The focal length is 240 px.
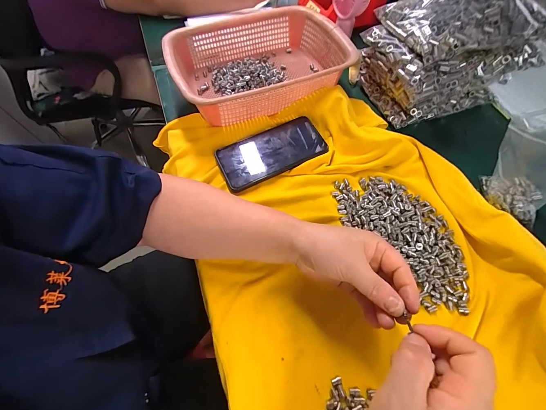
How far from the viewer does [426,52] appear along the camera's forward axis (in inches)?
12.69

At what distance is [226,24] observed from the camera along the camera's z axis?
1.460 ft

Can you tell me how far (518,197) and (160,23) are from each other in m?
0.790

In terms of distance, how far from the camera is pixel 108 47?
2.396 feet

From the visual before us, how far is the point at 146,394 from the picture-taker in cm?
23.7

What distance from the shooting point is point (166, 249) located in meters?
0.278

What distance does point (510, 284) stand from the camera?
0.872 feet

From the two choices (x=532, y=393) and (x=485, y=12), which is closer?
(x=532, y=393)

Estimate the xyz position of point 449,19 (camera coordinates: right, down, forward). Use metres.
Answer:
(0.237, -0.249, 0.322)

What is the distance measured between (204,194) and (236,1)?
0.524 metres

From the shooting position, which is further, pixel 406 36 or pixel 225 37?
pixel 225 37

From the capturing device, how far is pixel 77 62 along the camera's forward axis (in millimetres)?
808

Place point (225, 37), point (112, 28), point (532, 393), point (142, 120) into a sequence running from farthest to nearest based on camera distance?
1. point (142, 120)
2. point (112, 28)
3. point (225, 37)
4. point (532, 393)

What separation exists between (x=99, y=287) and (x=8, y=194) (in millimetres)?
96

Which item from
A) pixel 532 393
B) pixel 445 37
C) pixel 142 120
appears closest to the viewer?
pixel 532 393

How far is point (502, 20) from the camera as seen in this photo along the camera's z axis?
32.2 cm

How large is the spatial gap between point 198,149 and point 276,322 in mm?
273

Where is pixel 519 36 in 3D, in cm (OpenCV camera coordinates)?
(33.8, -23.1, 33.0)

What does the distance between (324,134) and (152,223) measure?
0.281m

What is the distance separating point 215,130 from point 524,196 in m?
0.445

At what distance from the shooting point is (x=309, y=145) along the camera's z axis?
367 millimetres

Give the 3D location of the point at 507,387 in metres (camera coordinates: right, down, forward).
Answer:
(0.229, 0.178, 0.235)

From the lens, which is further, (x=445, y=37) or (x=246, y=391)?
(x=445, y=37)
